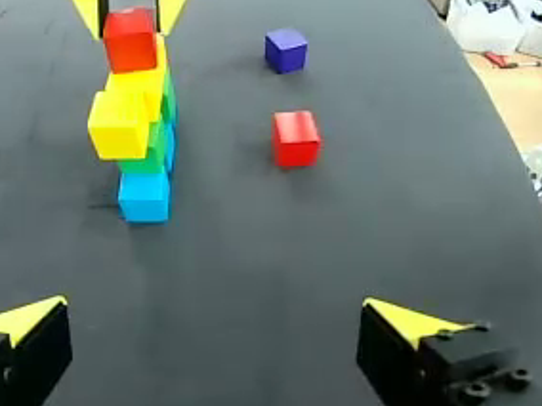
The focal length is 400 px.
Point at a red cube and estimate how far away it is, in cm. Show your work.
Pixel: (294, 130)
Opposite edges: (296, 111), (296, 166)
Size in the image = 166 - 111 = 55 px
Real size ≈ 4.3 cm
Depth = focal length * real size / size in the image = 400 * 4.3 / 55 = 31.3 cm
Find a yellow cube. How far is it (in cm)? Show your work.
Pixel: (115, 117)
Opposite edges: (118, 94), (118, 159)
Size in the image = 159 - 94 = 65 px
Real size ≈ 4.0 cm
Depth = focal length * real size / size in the image = 400 * 4.0 / 65 = 24.6 cm
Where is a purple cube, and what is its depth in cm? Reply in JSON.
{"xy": [285, 44], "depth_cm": 36.0}
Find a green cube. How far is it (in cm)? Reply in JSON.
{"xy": [149, 164], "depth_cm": 26.6}
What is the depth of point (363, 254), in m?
0.26
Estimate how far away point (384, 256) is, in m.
0.26
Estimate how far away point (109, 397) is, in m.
0.21
